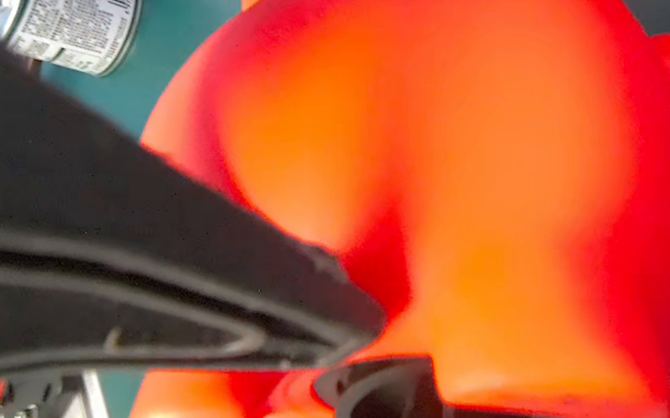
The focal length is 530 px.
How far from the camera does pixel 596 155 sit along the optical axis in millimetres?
82

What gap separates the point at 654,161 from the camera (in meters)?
0.09

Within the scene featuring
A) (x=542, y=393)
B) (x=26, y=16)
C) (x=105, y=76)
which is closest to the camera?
(x=542, y=393)

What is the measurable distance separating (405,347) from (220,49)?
0.206 ft

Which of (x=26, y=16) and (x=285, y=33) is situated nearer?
(x=285, y=33)

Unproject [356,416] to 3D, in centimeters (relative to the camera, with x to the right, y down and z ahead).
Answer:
(0.5, 3.5, 10.6)

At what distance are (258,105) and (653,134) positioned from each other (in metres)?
0.07

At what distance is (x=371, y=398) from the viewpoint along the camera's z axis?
104mm

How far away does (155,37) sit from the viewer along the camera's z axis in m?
0.34

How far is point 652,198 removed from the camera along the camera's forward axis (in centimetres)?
8.4

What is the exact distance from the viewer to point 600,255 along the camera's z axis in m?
0.08

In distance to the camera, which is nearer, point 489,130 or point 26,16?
point 489,130

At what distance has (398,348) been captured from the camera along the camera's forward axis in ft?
0.28

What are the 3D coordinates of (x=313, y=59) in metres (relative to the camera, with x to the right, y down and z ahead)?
(-0.003, -0.025, 0.094)

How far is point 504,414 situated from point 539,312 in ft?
0.07

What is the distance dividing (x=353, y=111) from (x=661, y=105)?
58 millimetres

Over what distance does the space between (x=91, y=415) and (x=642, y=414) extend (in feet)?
1.00

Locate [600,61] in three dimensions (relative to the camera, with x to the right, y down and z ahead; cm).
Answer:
(4.8, -2.5, 8.6)

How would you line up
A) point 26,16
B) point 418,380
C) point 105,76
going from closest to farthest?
point 418,380
point 26,16
point 105,76

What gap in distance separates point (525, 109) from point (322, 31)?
0.04m

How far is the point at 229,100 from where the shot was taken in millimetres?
99

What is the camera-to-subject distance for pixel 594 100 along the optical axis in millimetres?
84
